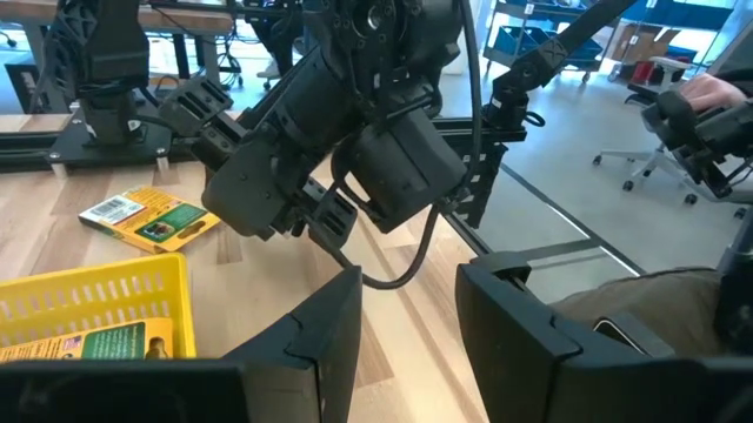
> how far do the fingers have to go forward to get to the yellow basket at 59,303
I need it in mm.
The axial distance from the jaws to the yellow basket at 59,303 is 116mm.
> If I wanted my jaws lined up with the yellow basket at 59,303, how far would I slide sideways, in mm?
Measured left/right from the fingertips, the yellow basket at 59,303 sits 221mm to the left.
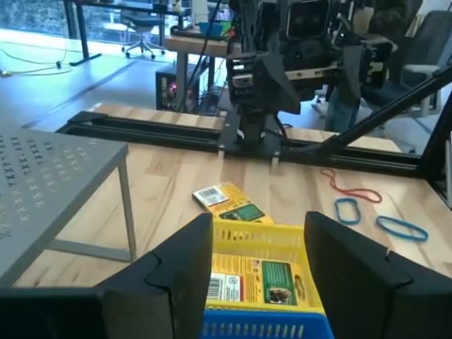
> how far do the fingers have to go forward to get to the yellow basket at 248,239
I need it in mm.
The axial distance from the jaws to the yellow basket at 248,239 is 220mm.
> If I wanted my jaws lined up with the blue basket at 227,324, how far would I slide sideways, in mm?
Measured left/right from the fingertips, the blue basket at 227,324 sits 17mm to the left.
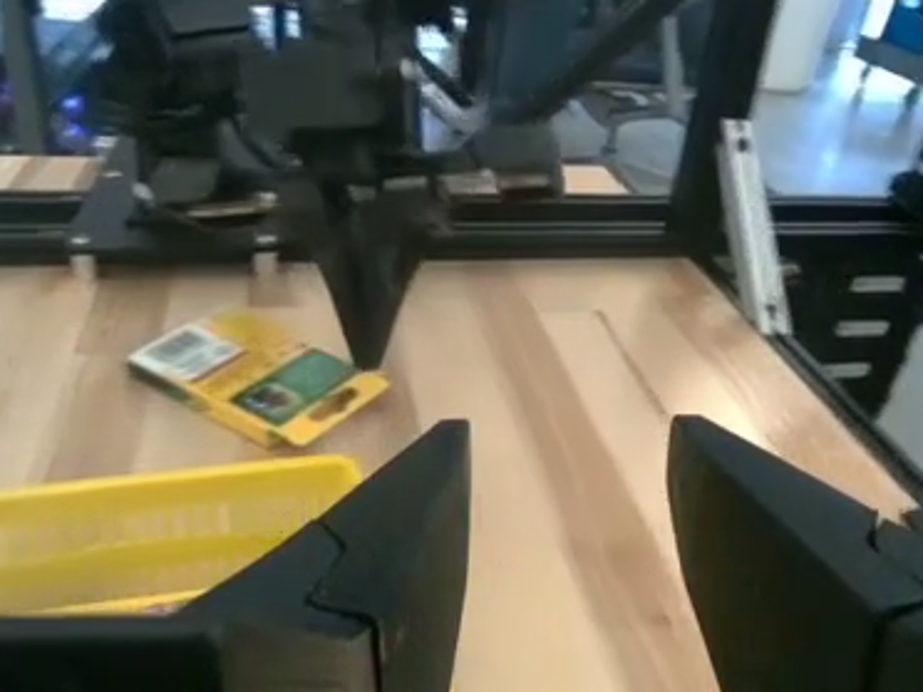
> how far do the fingers have to go forward to get to the yellow basket at 100,544
I need it in mm.
The axial distance from the jaws to the yellow basket at 100,544 is 132mm.
> If I wanted my jaws lined up with the box at 271,388, how far would I slide sideways, in mm?
Measured left/right from the fingertips, the box at 271,388 sits 129mm to the left.
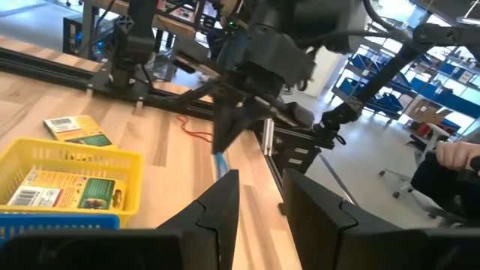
> how far do the fingers have to go forward to get to the blue basket at 17,223
I need it in mm.
The axial distance from the jaws to the blue basket at 17,223 is 88mm.
> If I wanted my jaws lined up with the blue basket at 17,223, how far would I slide sideways, in mm?
Measured left/right from the fingertips, the blue basket at 17,223 sits 221mm to the left.
